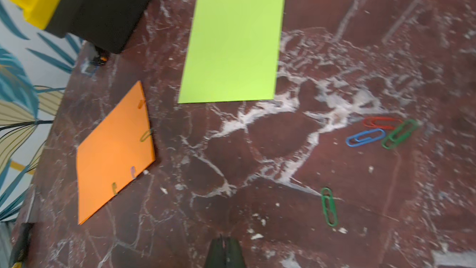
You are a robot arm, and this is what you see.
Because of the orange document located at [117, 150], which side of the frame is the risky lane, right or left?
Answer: left
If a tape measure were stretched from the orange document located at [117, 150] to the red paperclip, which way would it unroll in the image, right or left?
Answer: right
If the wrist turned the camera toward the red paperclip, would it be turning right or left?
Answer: right
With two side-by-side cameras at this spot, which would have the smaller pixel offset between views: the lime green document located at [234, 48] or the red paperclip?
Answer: the lime green document
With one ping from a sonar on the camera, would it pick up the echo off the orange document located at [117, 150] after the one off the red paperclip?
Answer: yes
